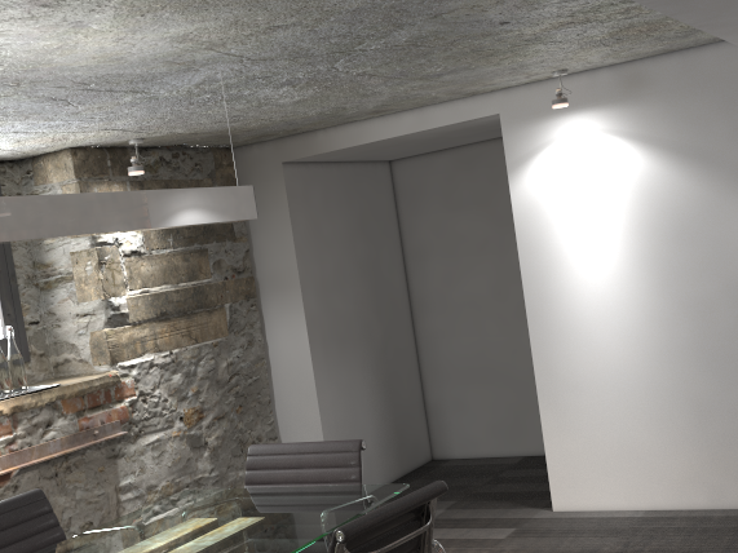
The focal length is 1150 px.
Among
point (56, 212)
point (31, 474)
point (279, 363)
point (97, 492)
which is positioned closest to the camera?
point (56, 212)

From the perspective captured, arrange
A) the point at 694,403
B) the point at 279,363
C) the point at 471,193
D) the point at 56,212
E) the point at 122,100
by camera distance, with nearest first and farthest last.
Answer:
the point at 56,212 < the point at 122,100 < the point at 694,403 < the point at 279,363 < the point at 471,193

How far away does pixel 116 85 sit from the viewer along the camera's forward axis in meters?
3.92

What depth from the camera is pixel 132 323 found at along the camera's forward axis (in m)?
5.54

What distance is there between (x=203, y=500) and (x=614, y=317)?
101 inches

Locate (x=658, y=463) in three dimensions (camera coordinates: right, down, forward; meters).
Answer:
(1.40, 0.91, 5.61)

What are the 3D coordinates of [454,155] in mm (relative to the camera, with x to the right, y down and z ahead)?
(538, -765, 7425)

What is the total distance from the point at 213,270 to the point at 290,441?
112 cm

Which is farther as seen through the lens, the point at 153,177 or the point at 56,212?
the point at 153,177

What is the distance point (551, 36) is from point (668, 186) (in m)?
1.38

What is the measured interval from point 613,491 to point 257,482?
2361 mm

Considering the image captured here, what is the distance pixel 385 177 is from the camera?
7.55 m

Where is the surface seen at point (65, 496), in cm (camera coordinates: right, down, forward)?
(-135, 98, 499)

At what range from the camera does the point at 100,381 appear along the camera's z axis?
5241 millimetres

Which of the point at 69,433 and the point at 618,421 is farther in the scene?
the point at 618,421

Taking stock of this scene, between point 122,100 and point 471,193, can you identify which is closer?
point 122,100

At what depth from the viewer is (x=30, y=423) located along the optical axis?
15.8 feet

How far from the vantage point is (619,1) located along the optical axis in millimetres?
3905

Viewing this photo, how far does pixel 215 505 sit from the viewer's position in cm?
373

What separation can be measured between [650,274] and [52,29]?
344cm

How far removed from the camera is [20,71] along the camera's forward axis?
3402 mm

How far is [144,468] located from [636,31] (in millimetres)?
2963

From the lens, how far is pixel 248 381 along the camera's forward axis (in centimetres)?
635
